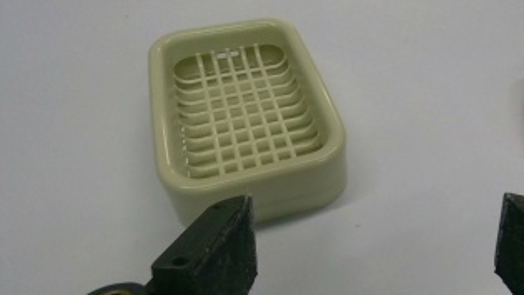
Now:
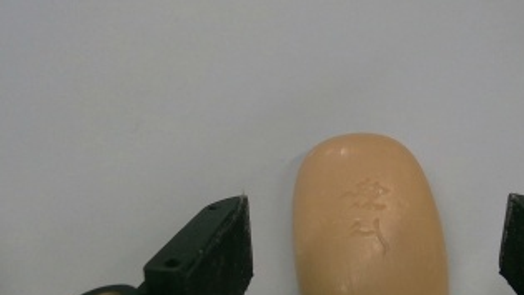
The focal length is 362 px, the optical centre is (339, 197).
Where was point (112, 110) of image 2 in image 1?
[388, 27]
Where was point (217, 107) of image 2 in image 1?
[462, 39]
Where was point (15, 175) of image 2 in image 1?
[330, 49]
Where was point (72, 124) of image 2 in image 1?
[362, 29]
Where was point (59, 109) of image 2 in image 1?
[351, 20]
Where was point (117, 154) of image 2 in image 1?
[395, 51]
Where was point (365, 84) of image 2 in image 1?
out of view
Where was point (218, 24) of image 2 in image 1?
out of view
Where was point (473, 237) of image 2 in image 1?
out of view
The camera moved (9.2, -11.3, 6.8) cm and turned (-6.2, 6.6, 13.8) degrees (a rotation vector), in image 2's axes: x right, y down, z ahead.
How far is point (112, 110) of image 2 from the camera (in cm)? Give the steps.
In image 1: (388, 27)
Lens distortion: small
With the camera's turn undone = (388, 27) rotated by (6.2, -6.6, -13.8) degrees = (299, -25)
Disparity in x = 299 − 112 = 187 px
Pixels from centre = 299 − 339 = -40 px
Depth = (focal length × move right − pixels from centre × move ahead) / disparity = (362 × 9.2 − (-40) × 6.8) / 187 = (3330.4 − (-272)) / 187 = 3602.4 / 187 = 19.3 cm
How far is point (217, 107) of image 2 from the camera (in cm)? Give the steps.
In image 1: (462, 39)
Lens distortion: small
With the camera's turn undone = (462, 39) rotated by (6.2, -6.6, -13.8) degrees = (376, -26)
Disparity in x = 376 − 217 = 159 px
Pixels from centre = 376 − 339 = 37 px
Depth = (focal length × move right − pixels from centre × move ahead) / disparity = (362 × 9.2 − 37 × 6.8) / 159 = (3330.4 − 251.6) / 159 = 3078.8 / 159 = 19.4 cm
